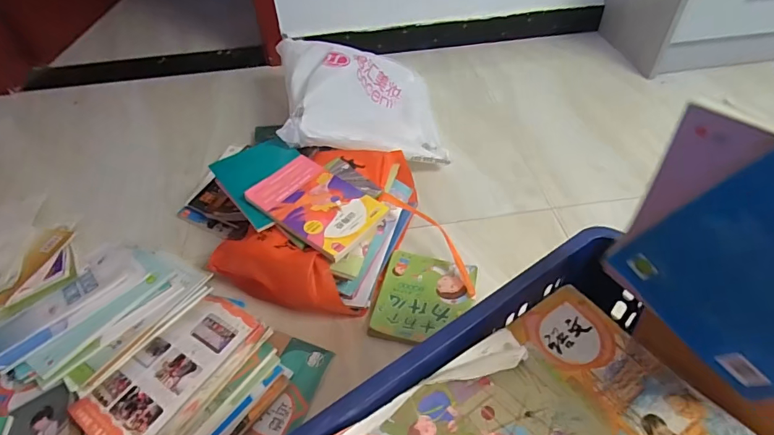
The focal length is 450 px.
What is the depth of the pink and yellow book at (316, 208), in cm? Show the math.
Edges: (266, 177), (362, 239)
Actual size ~ 20.7 cm
Size in pixels = sqrt((362 - 266)**2 + (239 - 177)**2) = 114 px
Depth = focal length * actual size / size in pixels = 450 * 20.7 / 114 = 81.7 cm
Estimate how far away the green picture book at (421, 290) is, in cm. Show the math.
Edges: (381, 283), (473, 306)
Actual size ~ 17.4 cm
Size in pixels = sqrt((473 - 381)**2 + (306 - 283)**2) = 95 px
Depth = focal length * actual size / size in pixels = 450 * 17.4 / 95 = 82.4 cm
